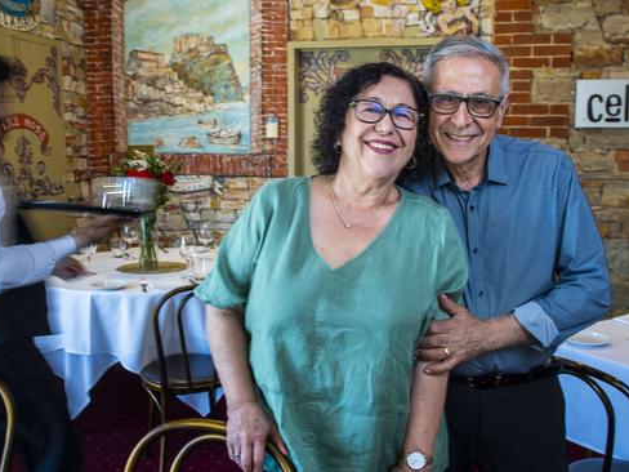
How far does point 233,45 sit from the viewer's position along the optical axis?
18.0 ft

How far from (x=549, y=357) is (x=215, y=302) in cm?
91

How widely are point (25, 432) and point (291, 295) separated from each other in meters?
1.43

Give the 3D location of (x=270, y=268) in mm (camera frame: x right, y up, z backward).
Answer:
(-93, -69, -1308)

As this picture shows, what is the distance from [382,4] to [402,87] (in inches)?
163

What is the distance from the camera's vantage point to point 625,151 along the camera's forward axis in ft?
13.4

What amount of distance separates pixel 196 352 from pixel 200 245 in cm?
182

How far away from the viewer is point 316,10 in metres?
5.30

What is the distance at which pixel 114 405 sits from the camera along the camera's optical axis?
3884 mm

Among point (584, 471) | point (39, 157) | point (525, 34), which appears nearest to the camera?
point (584, 471)

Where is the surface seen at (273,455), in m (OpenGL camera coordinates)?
(-0.08, -0.46, -1.30)

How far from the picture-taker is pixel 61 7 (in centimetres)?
519

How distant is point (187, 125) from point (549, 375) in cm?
459

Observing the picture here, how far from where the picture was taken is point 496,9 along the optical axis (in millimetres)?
4080

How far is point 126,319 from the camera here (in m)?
3.09

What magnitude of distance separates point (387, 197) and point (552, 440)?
768 millimetres

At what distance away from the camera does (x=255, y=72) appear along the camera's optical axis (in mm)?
5461

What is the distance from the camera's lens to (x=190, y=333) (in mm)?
3301

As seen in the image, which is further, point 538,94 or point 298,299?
point 538,94

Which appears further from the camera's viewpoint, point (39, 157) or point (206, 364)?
point (39, 157)

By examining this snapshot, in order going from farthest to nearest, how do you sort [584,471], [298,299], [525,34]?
[525,34]
[584,471]
[298,299]

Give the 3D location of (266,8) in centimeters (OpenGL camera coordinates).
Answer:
(-42, 196, -536)
